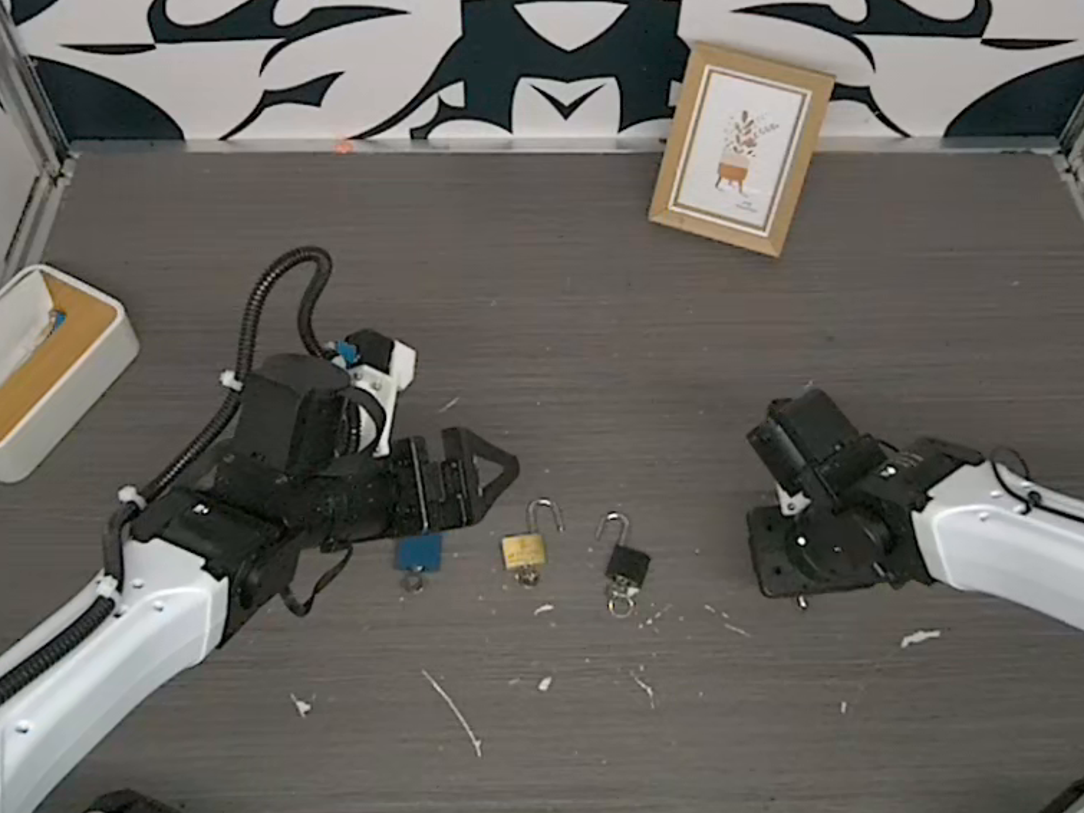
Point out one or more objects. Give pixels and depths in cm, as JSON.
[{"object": "brass padlock", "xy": [526, 553], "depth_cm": 92.7}, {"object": "wooden picture frame", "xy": [744, 144], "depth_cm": 111.6}]
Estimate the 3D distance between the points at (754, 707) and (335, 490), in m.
0.392
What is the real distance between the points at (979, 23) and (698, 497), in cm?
60.8
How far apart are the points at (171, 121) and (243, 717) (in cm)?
69.0
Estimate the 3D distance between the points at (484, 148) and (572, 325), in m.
0.276
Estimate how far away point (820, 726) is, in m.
0.843
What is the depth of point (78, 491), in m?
0.997
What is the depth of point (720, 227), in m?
1.156
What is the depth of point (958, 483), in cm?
63.3
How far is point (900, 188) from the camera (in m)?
1.282
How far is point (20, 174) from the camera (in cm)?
125.8
